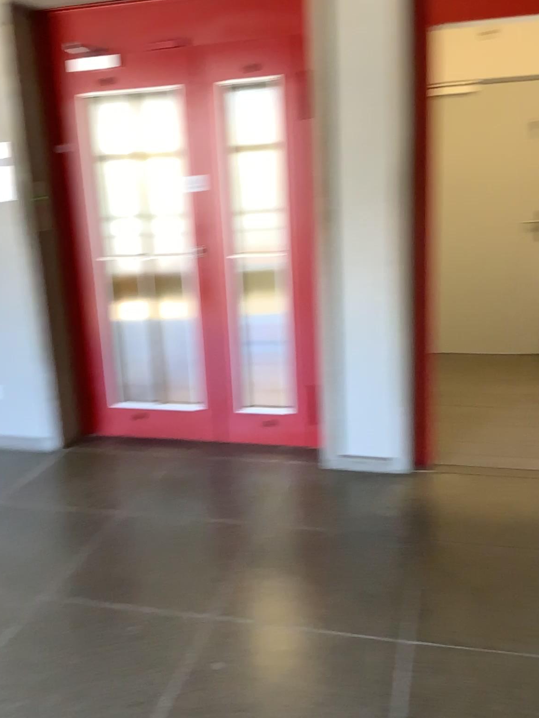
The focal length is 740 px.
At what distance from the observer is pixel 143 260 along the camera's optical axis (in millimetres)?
4107

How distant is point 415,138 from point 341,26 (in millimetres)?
595

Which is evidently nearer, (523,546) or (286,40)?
(523,546)

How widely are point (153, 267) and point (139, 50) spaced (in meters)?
1.13

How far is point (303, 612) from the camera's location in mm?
2615

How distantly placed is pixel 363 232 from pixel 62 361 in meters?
1.90

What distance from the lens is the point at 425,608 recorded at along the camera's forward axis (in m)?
2.60

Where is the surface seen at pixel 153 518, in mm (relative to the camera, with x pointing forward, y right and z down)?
(3362, -524, 720)

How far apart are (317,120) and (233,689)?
2.49m

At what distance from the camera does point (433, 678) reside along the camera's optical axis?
2268mm

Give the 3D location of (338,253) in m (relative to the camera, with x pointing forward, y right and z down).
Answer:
(3.56, 0.33, -0.51)

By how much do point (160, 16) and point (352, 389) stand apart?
213 centimetres

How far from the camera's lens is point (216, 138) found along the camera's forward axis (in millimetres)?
3798

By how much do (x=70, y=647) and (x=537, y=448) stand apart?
8.50 feet

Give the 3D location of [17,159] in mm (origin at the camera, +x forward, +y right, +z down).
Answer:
(3842, -1325, -1051)

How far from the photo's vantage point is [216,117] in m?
3.78

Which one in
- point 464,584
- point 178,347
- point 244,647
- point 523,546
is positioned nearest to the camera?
point 244,647

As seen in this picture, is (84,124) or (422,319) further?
(84,124)

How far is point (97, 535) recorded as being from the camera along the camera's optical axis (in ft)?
10.5

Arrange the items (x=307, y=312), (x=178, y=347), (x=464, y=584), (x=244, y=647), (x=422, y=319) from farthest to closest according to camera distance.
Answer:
1. (x=178, y=347)
2. (x=307, y=312)
3. (x=422, y=319)
4. (x=464, y=584)
5. (x=244, y=647)

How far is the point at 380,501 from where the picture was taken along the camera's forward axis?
3.44m

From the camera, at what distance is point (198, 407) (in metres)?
4.26

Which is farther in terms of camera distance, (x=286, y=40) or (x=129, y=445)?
(x=129, y=445)
